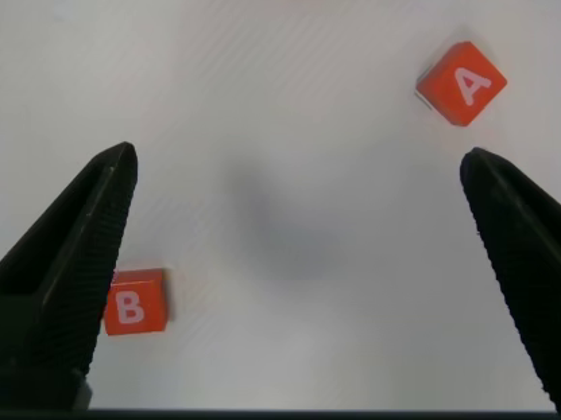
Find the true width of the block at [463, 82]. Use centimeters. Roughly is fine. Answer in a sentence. I'd put it at 3cm.
